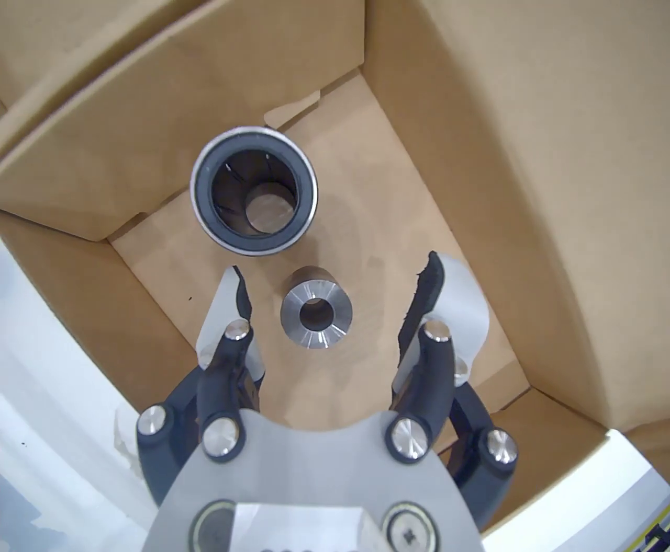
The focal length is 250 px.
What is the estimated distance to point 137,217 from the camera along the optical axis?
159 mm

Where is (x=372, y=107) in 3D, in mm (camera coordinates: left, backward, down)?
(-28, -156, -101)

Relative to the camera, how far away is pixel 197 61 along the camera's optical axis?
0.102m

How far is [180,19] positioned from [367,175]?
4.61 inches

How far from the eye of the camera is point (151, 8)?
87 mm

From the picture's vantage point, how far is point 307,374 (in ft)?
0.595

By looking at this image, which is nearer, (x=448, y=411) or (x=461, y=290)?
(x=448, y=411)

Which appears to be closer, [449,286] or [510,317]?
[449,286]

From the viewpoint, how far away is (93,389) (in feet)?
0.343

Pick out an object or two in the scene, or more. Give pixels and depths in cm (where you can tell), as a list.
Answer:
- large cylinder (231, 188): 12.1 cm
- small sleeve (292, 313)

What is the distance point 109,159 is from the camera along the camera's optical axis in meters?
0.115

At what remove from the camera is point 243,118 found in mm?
138

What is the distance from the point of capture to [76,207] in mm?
123

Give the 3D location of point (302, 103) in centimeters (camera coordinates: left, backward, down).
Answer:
(1.6, -14.7, -9.8)

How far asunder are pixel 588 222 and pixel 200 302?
0.709 feet

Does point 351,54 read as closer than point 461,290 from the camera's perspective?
No

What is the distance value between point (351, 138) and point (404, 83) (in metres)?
0.044
